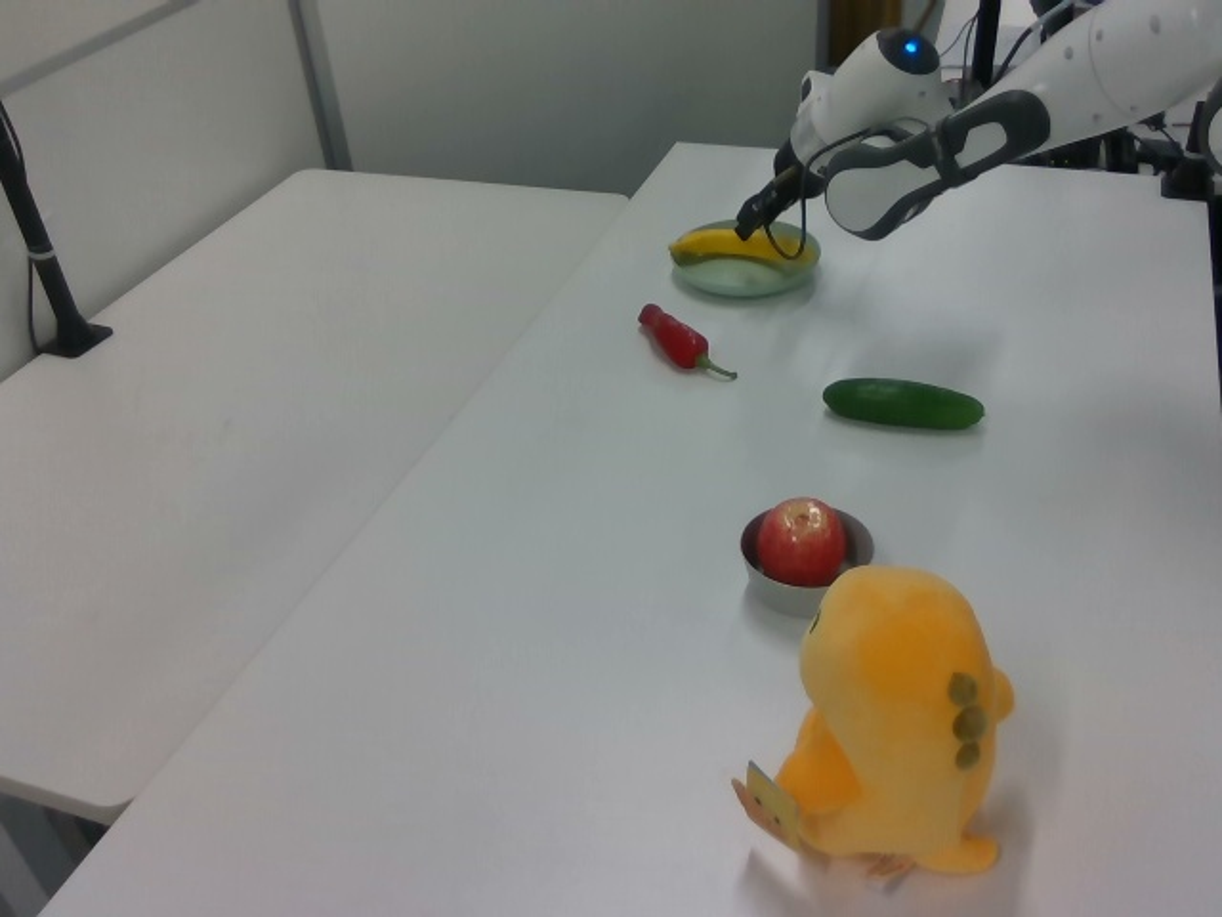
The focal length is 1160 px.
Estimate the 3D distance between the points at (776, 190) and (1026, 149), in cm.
38.1
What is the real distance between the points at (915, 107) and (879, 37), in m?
0.082
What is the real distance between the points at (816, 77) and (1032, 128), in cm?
36.3
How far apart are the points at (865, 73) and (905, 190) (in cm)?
14.5
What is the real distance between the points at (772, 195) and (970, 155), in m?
0.342
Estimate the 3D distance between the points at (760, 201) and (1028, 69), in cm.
40.3
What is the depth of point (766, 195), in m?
1.412
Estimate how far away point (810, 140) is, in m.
1.315
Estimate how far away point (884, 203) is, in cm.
118.6
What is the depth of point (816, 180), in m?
1.366
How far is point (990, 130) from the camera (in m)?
1.081
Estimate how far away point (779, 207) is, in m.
1.439
